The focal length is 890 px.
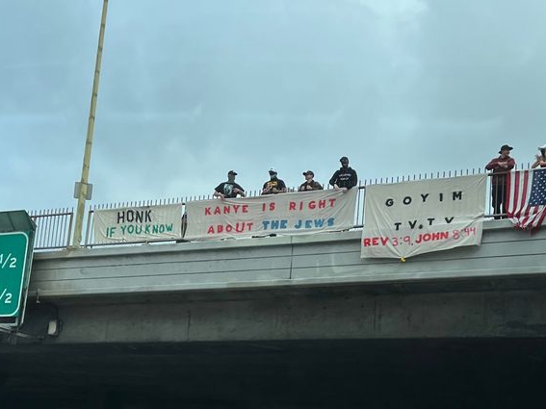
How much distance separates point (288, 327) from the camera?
1655 cm

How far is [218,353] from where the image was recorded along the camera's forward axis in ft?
67.5

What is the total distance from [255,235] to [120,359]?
24.9ft

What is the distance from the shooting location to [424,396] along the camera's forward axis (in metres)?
24.2

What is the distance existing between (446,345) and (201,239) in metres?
5.13

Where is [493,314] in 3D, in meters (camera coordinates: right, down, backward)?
(3.65, 1.82, -14.68)

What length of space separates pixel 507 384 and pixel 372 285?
8.25 metres

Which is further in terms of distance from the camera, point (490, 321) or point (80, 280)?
point (80, 280)

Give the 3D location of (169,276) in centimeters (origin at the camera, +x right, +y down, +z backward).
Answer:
(-198, 139, -1713)

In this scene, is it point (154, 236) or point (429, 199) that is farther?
point (154, 236)

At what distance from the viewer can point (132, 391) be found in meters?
28.8

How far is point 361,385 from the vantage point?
24.9m

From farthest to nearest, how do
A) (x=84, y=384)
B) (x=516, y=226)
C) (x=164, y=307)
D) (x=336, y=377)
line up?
(x=84, y=384) → (x=336, y=377) → (x=164, y=307) → (x=516, y=226)

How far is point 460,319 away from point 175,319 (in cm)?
588

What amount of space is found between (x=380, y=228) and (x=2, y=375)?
14.5 metres

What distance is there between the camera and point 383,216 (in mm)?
15524

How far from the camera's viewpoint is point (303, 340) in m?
16.4

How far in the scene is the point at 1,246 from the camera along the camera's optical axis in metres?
19.1

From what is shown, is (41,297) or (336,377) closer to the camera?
(41,297)

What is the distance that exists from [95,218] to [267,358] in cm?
525

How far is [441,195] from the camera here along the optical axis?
1506cm

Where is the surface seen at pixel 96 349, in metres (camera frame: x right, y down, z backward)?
(-3.99, 3.29, -20.17)

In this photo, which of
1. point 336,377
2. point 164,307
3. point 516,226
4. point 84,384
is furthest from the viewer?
point 84,384
